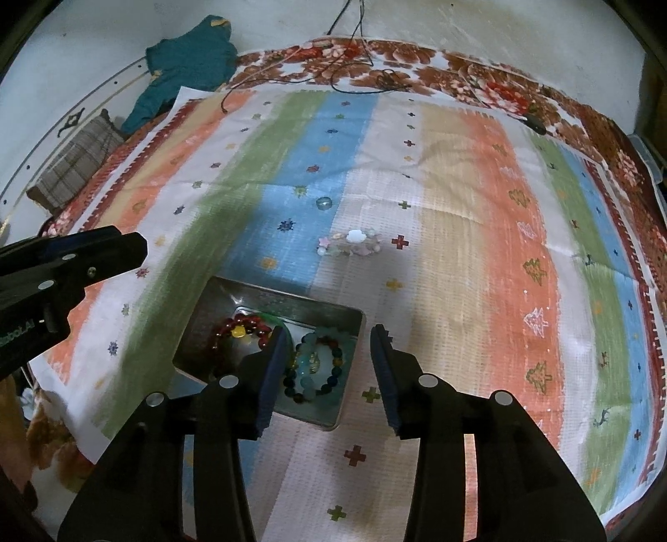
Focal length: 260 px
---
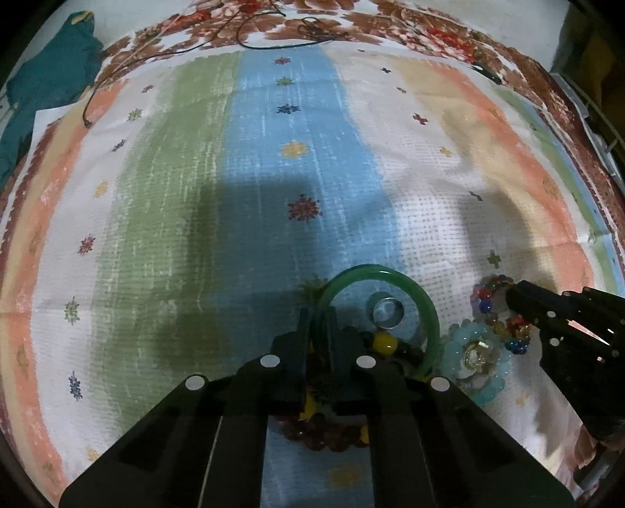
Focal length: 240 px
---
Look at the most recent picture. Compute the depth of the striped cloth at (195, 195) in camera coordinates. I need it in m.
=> 0.15 meters.
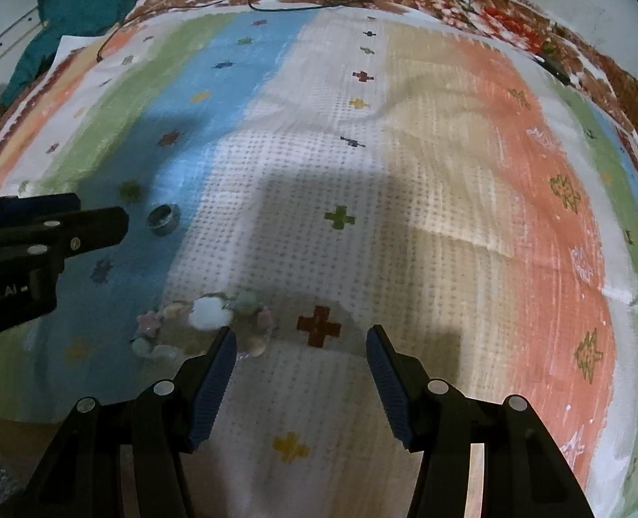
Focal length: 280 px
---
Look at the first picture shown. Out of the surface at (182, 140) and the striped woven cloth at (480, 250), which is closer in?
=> The striped woven cloth at (480, 250).
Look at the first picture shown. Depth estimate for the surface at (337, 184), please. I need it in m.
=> 0.34 meters.
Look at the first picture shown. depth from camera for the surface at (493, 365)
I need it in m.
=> 0.21 meters.
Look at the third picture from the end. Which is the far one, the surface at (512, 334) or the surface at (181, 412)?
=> The surface at (512, 334).
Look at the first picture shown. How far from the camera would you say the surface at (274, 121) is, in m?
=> 0.46 meters.
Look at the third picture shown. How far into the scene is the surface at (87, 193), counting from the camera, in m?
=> 0.16 meters.
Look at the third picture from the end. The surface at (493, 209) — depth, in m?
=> 0.30 meters.
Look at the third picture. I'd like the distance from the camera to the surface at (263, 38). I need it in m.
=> 0.25 meters.
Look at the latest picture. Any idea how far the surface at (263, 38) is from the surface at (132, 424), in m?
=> 0.37 meters.
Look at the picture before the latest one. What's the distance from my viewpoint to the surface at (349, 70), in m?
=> 0.24 meters.
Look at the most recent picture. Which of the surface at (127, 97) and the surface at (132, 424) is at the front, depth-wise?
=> The surface at (132, 424).
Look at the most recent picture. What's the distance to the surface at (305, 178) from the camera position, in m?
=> 0.16 meters.
